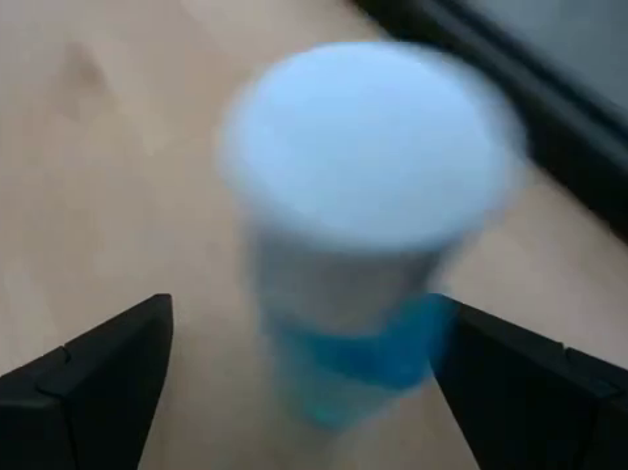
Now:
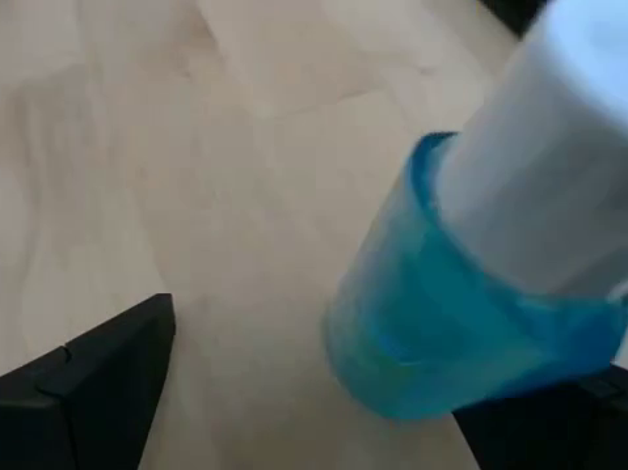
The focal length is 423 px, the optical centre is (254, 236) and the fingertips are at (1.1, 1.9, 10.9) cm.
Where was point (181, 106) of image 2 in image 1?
[72, 148]
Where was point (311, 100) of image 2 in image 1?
[195, 127]
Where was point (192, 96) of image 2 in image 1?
[81, 136]
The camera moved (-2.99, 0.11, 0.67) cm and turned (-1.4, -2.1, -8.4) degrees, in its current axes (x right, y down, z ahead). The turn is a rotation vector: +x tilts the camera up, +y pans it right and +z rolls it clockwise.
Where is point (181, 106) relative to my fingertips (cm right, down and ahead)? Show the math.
Match in image 1: (72, 148)
Lens distortion: small
Without the rotation = (72, 148) rotated by (1.4, 2.1, 8.4) degrees = (104, 114)
Parallax in x = 104 - 181 = -77 px
Pixels from centre = 104 - 254 = -150 px
Depth = (focal length * move right - pixels from centre * move ahead) / parallax = (423 * (-2.99) - (-150) * 0.67) / (-77) = (-1264.77 - (-100.5)) / (-77) = -1164.27 / (-77) = 15.1 cm
Right of the camera = (x - centre x) * depth / focal length = (181 - 254) * 15.1 / 423 = -2.6 cm
Down from the camera = (y - centre y) * depth / focal length = (106 - 236) * 15.1 / 423 = -4.6 cm
Offset = (right, down, depth) - fingertips = (-2.6, -4.6, 15.1) - (1.1, 1.9, 10.9) = (-3.7, -6.5, 4.2) cm
Would the fingertips close on that exact spot? no
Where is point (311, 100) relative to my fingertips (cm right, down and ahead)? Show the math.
Match in image 1: (195, 127)
Lens distortion: small
Without the rotation = (195, 127) rotated by (1.4, 2.1, 8.4) degrees = (228, 110)
Parallax in x = 228 - 311 = -83 px
Pixels from centre = 228 - 254 = -26 px
Depth = (focal length * move right - pixels from centre * move ahead) / parallax = (423 * (-2.99) - (-26) * 0.67) / (-83) = (-1264.77 - (-17.42)) / (-83) = -1247.35 / (-83) = 15.0 cm
Right of the camera = (x - centre x) * depth / focal length = (311 - 254) * 15.0 / 423 = 2.0 cm
Down from the camera = (y - centre y) * depth / focal length = (100 - 236) * 15.0 / 423 = -4.8 cm
Offset = (right, down, depth) - fingertips = (2.0, -4.8, 15.0) - (1.1, 1.9, 10.9) = (0.9, -6.7, 4.1) cm
Would the fingertips close on that exact spot? no
